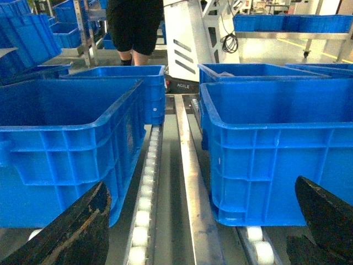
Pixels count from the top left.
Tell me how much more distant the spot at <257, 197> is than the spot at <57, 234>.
approx. 24.6 cm

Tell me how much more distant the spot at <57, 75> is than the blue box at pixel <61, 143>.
approx. 60.7 cm

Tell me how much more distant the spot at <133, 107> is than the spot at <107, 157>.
approx. 18.1 cm

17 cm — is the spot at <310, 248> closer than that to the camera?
yes

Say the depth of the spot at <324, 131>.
approx. 26.9 cm

